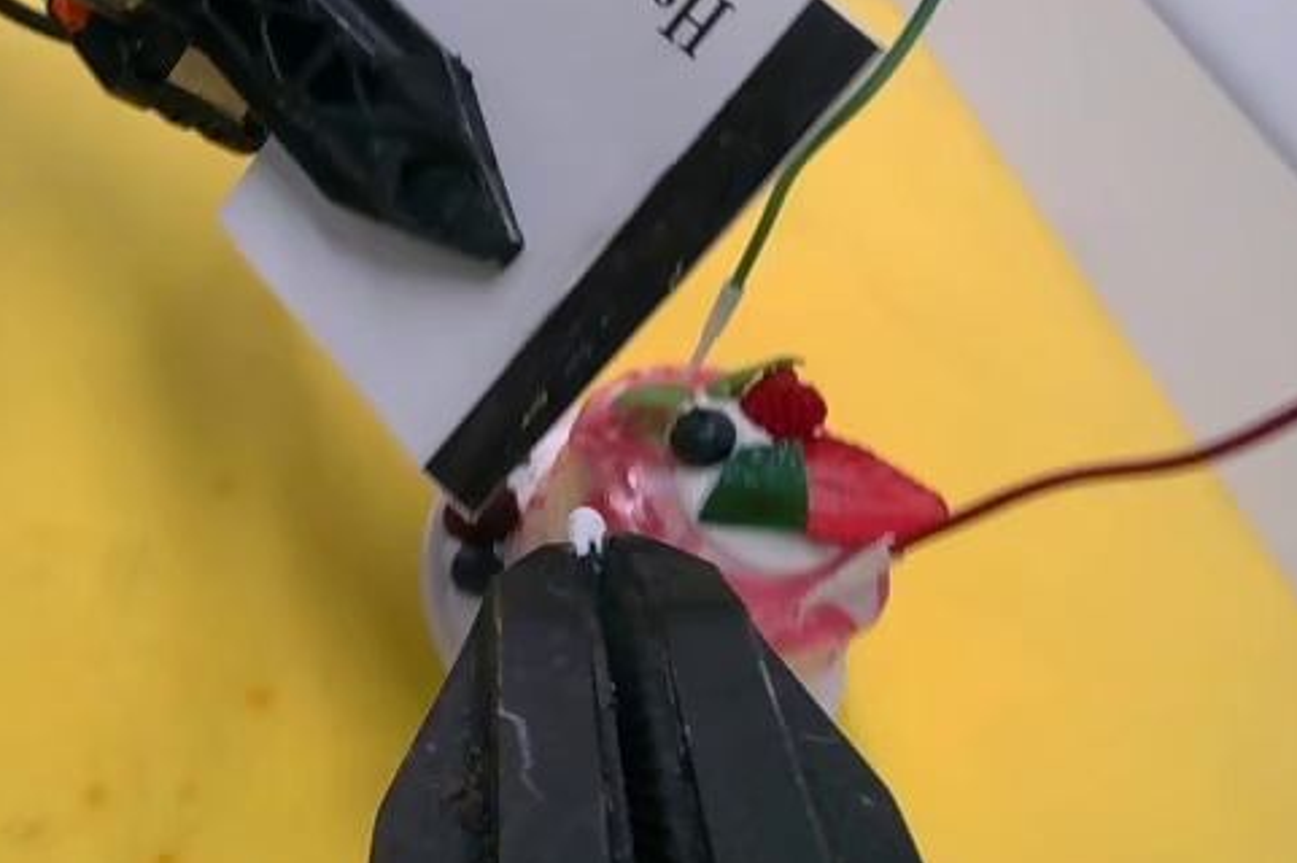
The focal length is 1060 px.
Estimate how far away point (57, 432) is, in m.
0.28
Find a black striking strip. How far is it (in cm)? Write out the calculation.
Position in the image: (823, 49)
Edges: (449, 490), (847, 22)
Size in pixels = √((847 - 449)² + (490 - 22)²) = 614 px
Real size ≈ 8.8 cm
Depth = focal length × real size / size in pixels = 1060 × 8.8 / 614 = 15.2 cm
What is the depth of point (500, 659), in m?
0.07
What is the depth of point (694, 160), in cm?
15.0
